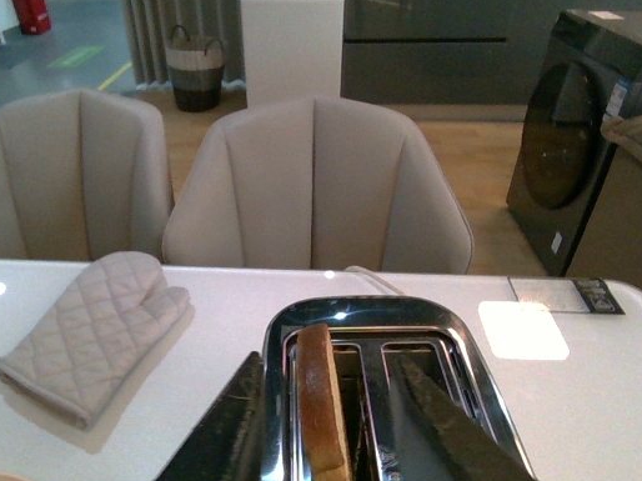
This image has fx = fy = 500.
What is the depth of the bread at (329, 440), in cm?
26.8
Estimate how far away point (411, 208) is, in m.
0.83
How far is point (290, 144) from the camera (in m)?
0.86
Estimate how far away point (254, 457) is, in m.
0.08
